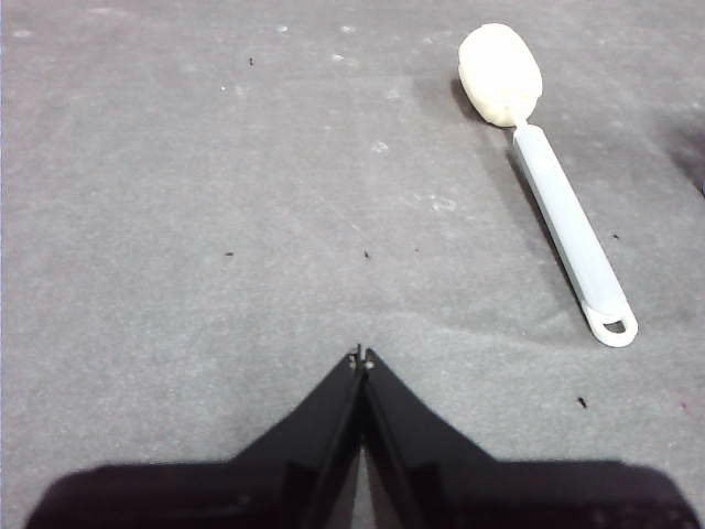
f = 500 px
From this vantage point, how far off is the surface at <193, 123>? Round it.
36 cm

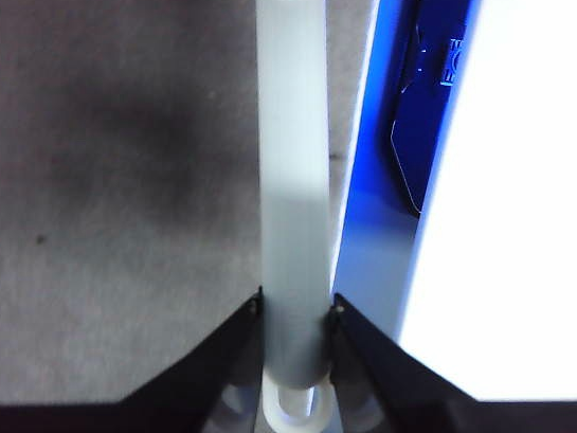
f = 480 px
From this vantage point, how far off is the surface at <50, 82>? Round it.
24 cm

